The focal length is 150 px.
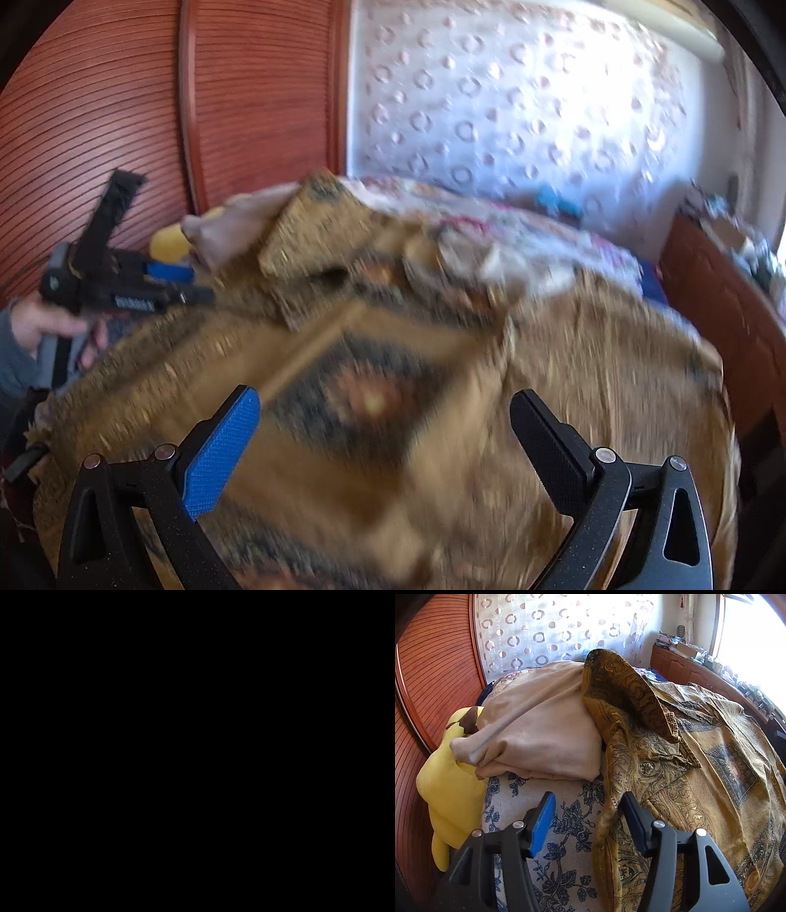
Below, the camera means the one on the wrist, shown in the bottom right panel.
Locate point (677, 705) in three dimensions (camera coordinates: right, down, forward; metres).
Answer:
(0.160, -0.092, 0.229)

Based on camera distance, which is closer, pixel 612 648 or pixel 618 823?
pixel 618 823

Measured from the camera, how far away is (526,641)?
1255 millimetres

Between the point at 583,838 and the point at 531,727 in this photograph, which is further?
the point at 531,727

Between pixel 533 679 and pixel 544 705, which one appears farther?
pixel 533 679

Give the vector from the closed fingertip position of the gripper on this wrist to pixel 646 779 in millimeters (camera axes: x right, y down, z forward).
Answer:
(54, -13, 4)

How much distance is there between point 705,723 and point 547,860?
0.985 ft

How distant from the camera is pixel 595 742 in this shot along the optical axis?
5.38 inches

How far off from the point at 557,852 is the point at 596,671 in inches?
7.09

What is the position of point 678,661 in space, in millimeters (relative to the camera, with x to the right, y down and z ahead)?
(1066, -1130, 1288)

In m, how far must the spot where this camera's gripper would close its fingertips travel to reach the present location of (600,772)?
0.023

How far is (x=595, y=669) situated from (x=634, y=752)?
0.342 ft

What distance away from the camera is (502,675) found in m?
1.475

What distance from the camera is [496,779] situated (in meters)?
0.128

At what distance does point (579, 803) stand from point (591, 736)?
0.060 m

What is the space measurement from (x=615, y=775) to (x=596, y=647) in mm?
1983

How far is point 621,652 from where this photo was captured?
1.613 meters

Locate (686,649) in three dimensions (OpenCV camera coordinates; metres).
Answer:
(1.129, -1.239, 1.134)

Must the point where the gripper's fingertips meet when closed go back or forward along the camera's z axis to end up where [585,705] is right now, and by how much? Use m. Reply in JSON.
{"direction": "forward", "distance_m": 0.025}

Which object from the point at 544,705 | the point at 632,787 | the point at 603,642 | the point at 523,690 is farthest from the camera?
the point at 603,642

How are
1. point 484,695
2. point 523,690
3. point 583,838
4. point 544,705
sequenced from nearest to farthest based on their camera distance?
point 583,838, point 544,705, point 523,690, point 484,695

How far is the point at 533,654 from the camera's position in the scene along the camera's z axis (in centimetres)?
142.1

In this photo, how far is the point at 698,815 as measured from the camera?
106 millimetres

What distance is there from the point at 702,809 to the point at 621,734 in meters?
0.113

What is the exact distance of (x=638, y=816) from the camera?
0.077 meters

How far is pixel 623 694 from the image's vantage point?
0.145 meters

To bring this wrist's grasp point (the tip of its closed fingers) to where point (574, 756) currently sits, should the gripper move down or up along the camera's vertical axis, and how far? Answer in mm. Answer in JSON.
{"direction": "up", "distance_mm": 35}
